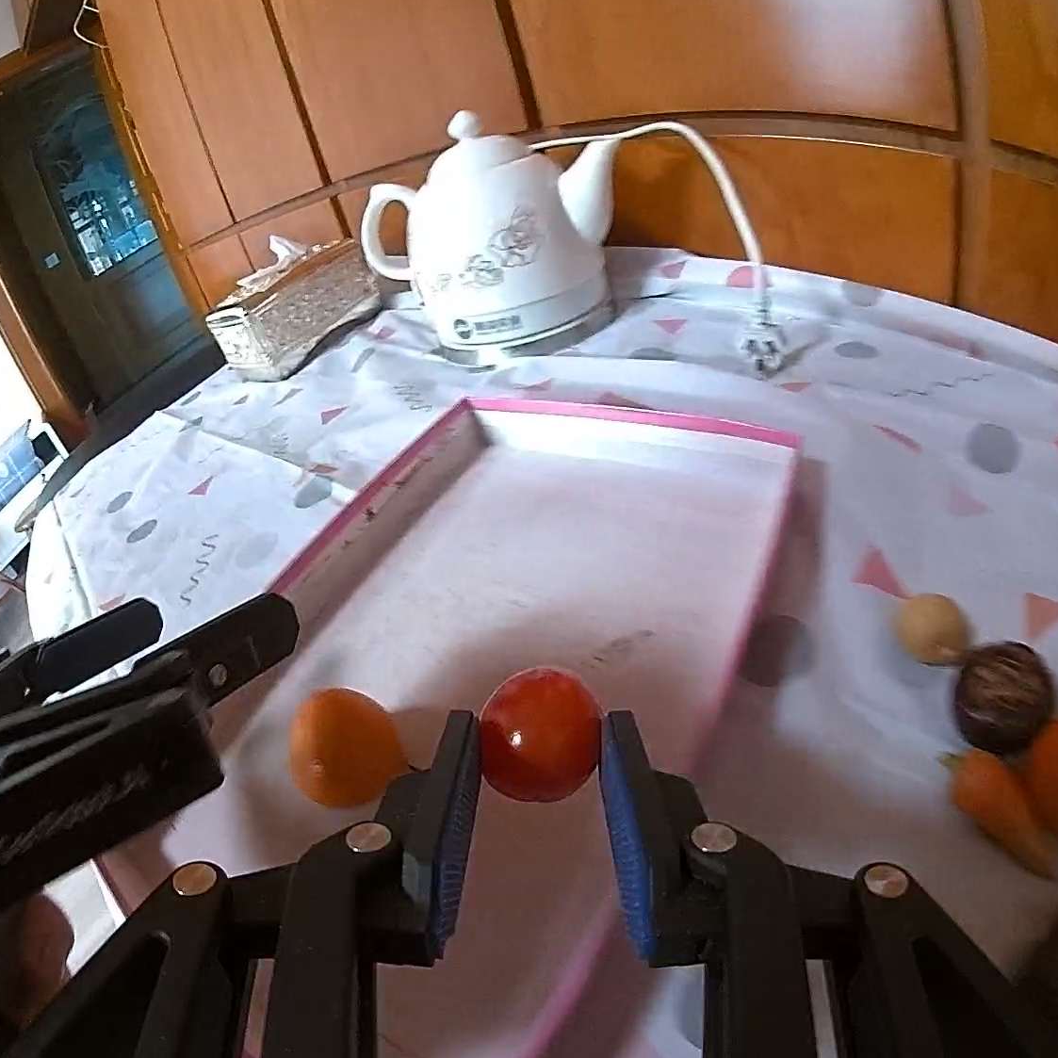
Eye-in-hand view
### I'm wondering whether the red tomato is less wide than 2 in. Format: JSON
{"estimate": true}

